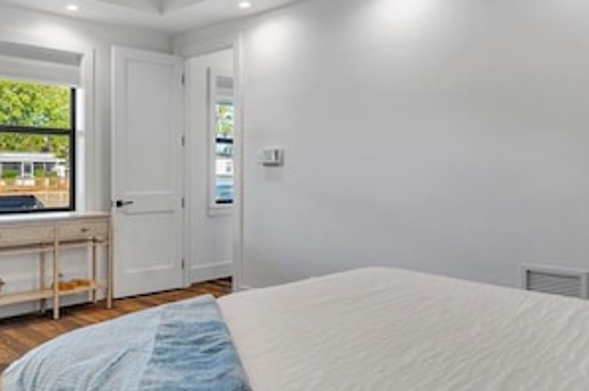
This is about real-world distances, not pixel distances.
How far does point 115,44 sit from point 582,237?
380 centimetres

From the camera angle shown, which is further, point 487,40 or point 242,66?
point 242,66

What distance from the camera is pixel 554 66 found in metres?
3.16

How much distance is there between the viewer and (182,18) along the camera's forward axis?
4.57 metres

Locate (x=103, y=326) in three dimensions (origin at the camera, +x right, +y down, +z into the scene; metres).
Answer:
(-0.59, 0.40, 1.58)

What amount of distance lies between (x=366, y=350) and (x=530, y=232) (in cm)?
205

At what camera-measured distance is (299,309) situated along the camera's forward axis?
1925 mm

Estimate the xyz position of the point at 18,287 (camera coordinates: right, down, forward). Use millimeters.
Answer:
(-2204, 732, 4000)

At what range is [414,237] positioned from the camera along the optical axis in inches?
145

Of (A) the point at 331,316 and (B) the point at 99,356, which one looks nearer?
(B) the point at 99,356

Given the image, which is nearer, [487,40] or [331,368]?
[331,368]

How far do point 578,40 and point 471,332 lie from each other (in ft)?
6.74

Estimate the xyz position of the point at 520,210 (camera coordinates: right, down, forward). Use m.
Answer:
(1.25, 0.08, 3.29)

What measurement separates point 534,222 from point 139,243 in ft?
10.3

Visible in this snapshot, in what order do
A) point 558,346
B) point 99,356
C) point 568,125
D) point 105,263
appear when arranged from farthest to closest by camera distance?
point 105,263 > point 568,125 > point 558,346 > point 99,356

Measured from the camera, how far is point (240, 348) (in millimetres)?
1516

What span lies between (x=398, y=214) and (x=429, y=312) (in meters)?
1.83

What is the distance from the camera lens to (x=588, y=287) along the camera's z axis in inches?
122

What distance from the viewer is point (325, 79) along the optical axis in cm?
409

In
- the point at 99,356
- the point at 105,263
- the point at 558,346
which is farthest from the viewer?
the point at 105,263

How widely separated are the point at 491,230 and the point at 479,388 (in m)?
2.16

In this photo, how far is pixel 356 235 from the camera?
156 inches

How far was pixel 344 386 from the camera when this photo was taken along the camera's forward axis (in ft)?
4.27
